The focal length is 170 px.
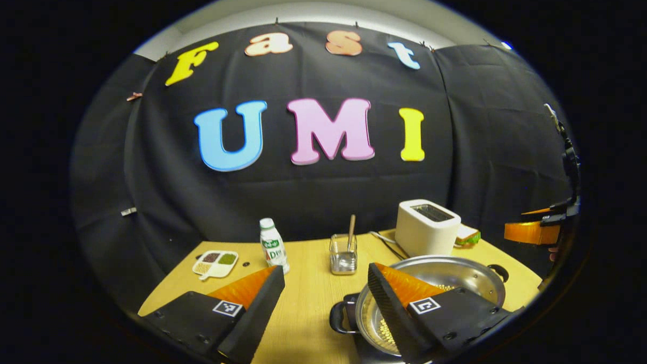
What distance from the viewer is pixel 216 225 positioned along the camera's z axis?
0.65 m

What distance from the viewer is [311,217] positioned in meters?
0.74

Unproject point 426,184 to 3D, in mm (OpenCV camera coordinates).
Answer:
(548, 11, 792)

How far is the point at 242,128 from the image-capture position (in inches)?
24.41

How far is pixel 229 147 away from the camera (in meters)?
0.62

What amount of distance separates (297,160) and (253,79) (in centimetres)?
47.0

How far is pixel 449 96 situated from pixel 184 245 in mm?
1760

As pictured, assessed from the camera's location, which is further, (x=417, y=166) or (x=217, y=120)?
(x=417, y=166)

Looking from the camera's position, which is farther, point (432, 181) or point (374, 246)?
point (432, 181)

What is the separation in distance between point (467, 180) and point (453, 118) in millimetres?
416

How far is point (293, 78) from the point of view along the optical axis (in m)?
0.61

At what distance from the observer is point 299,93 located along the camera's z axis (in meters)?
0.63

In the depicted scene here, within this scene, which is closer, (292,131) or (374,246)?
(374,246)

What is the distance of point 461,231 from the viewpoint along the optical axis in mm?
408

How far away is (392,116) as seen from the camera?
70.5 cm

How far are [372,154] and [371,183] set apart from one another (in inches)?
5.73

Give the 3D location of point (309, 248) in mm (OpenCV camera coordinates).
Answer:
(-53, 276, 583)

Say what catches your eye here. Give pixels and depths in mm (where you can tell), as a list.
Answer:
- wooden utensil (351, 228): 486 mm
- steel pot (463, 274)
- black induction cooktop (377, 363)
- drink bottle (273, 247): 410 mm
- small divided dish (215, 261): 450 mm
